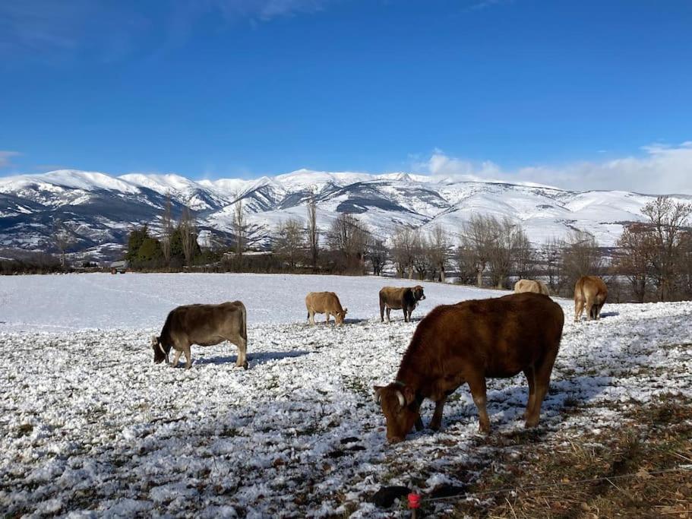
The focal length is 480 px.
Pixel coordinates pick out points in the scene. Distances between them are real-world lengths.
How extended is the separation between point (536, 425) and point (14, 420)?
396 inches

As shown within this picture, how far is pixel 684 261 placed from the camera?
55.7 meters

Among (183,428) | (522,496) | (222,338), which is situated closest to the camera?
(522,496)

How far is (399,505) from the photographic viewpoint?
5.39 metres

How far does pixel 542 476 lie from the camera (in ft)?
19.1

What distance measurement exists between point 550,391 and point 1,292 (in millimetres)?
57266

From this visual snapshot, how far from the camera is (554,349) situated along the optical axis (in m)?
8.05

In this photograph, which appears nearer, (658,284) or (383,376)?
(383,376)

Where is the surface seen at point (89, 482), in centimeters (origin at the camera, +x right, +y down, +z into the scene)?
(-360, 312, 675)

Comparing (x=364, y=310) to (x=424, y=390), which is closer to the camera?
(x=424, y=390)

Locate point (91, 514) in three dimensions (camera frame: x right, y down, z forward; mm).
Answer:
(-3043, 3052, 5750)

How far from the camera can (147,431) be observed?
884 centimetres

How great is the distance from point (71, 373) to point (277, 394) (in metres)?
7.08

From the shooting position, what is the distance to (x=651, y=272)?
55000mm

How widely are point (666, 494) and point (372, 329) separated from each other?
1778 centimetres

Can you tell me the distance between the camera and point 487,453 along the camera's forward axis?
676 cm

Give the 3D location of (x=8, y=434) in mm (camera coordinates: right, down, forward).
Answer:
(-6346, 3287, 9047)

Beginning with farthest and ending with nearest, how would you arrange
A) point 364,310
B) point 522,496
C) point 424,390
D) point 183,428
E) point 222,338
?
1. point 364,310
2. point 222,338
3. point 183,428
4. point 424,390
5. point 522,496

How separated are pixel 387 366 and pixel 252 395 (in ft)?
13.1

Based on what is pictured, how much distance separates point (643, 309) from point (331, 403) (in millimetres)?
24237

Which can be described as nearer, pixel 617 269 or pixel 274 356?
pixel 274 356

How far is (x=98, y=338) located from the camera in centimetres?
2225

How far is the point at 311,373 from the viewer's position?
12.6 metres
